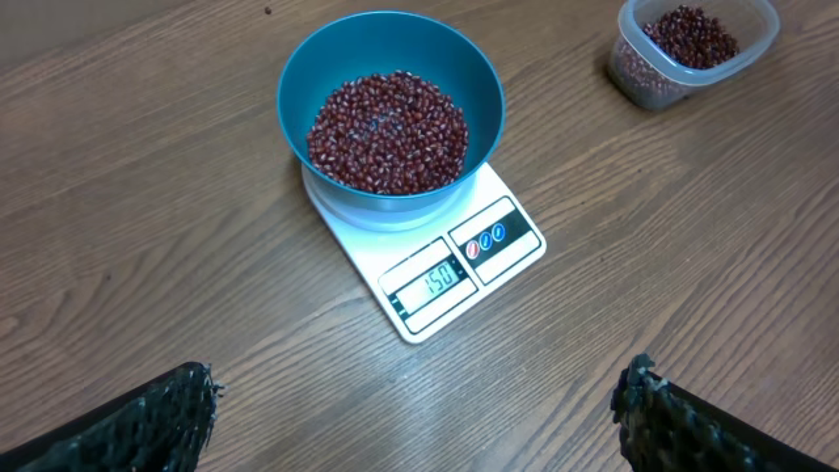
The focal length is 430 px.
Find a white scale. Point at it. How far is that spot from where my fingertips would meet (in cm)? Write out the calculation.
Where the fingertips would meet: at (416, 388), depth ≈ 9.5 cm
White scale: at (435, 256), depth ≈ 35.6 cm
Forward = object depth − fingertip depth = 35.6 − 9.5 = 26.1 cm
Right of the fingertips ≈ 1.3 cm
Down from the fingertips ≈ -1.8 cm
Distance = √(forward² + right² + down²) = √(26.1² + 1.3² + (-1.8)²) = 26.2 cm
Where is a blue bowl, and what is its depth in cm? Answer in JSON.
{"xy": [376, 41], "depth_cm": 35.5}
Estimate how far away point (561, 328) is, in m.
0.366
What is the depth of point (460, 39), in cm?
33.7
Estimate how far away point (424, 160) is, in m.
0.351
